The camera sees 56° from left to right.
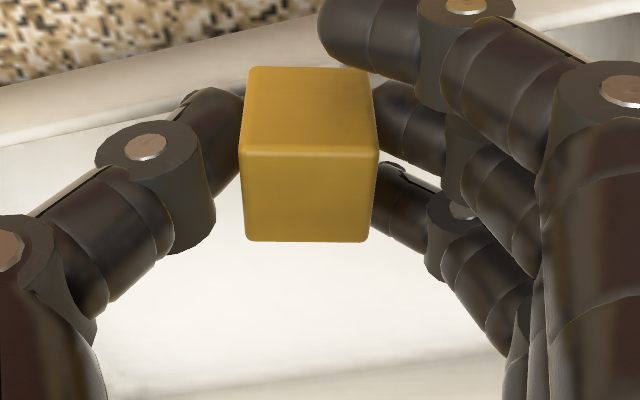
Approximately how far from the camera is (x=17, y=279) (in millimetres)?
87

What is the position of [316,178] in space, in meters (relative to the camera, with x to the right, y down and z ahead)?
(-0.001, -0.004, 0.116)

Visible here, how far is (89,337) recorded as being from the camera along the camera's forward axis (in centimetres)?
10.2

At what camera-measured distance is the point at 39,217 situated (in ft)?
0.322

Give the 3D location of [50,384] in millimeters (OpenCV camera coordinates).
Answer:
(-34, 23, 75)

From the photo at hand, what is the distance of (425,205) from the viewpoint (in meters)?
0.133

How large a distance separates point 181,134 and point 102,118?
39mm

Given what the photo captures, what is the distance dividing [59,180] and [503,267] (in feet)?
0.479

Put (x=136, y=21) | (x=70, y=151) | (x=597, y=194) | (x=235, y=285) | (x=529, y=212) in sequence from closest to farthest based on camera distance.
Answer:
1. (x=597, y=194)
2. (x=529, y=212)
3. (x=136, y=21)
4. (x=70, y=151)
5. (x=235, y=285)

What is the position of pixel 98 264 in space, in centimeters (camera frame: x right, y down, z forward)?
(-3.6, 1.1, 9.8)

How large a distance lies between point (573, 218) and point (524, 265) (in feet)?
0.127

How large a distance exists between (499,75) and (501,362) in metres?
0.182

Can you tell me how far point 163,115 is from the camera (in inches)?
7.03

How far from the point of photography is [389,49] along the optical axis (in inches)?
4.09

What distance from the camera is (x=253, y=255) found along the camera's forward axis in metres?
0.217

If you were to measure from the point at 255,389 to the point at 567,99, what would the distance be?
21.6cm

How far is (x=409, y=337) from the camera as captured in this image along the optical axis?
248 millimetres

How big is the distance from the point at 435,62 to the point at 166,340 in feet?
0.629

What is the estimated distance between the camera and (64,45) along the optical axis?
168 millimetres

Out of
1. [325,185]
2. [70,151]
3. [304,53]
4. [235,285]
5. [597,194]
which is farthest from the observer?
[235,285]

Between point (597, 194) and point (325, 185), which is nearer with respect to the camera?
point (597, 194)

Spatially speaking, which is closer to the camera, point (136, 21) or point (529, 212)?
point (529, 212)

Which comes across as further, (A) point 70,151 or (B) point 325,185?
(A) point 70,151
